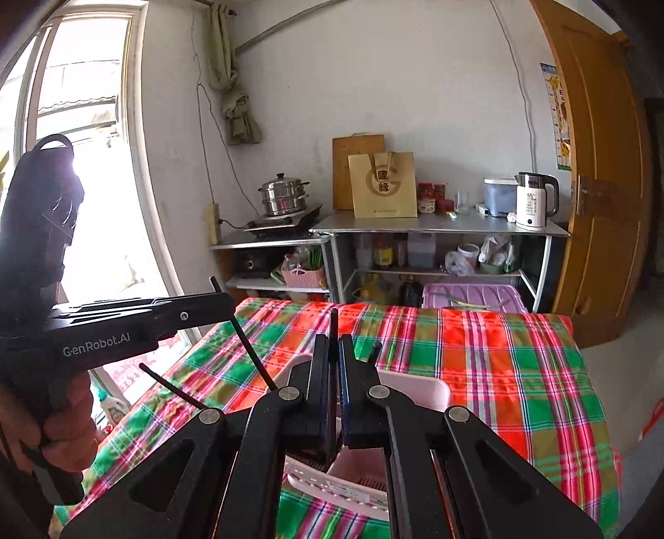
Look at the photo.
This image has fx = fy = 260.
**From the camera, how far is the surface at column 218, row 173?
A: 8.3 feet B: 2.3 feet C: 4.4 feet D: 15.8 feet**
C

**In this picture, how far from the camera is the surface at column 228, row 244?
A: 2.7 feet B: 4.3 feet**
B

**How far into the scene is the surface at column 487, row 195, counting from the camera?
A: 3.5 feet B: 2.4 feet**
A

**Guess how far the surface at column 362, row 415 is from the lens. Report lengths in feet.**
0.2 feet

**Measure how far the surface at column 487, row 195 and the surface at column 228, row 244 are from each other.
A: 1.3 feet B: 4.6 feet C: 2.4 feet**
B

**How far does the camera sit from the surface at column 470, row 269?
A: 1.9 feet B: 4.1 feet**
B

**Find the distance between the surface at column 232, row 163 and the camera.
A: 2.4 feet B: 4.7 feet**
B

